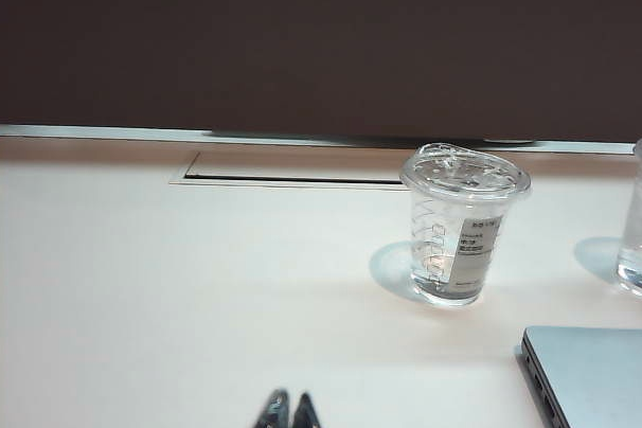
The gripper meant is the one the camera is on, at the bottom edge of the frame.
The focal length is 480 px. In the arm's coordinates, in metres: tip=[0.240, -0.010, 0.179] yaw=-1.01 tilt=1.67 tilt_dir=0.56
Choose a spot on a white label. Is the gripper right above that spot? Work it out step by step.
White label: pixel (476, 252)
Going straight down, the gripper lands: below the image
Error right in the image ≈ 0.117 m
Error up in the image ≈ 0.265 m
Image right, in the arm's axes = (cos(yaw), sin(yaw)) = (cos(-1.01), sin(-1.01)) = (0.532, -0.847)
Image up, in the arm's axes = (-sin(yaw), cos(yaw)) = (0.847, 0.532)
Move = error right × image right + error up × image up = 0.117 × (0.532, -0.847) + 0.265 × (0.847, 0.532) = (0.287, 0.042) m
New position = tip + move = (0.240, -0.010) + (0.287, 0.042) = (0.527, 0.032) m
Distance to move = √(0.287² + 0.042²) = 0.290 m
Lined up (within 0.02 m)? 0.290 ≥ 0.02, so no
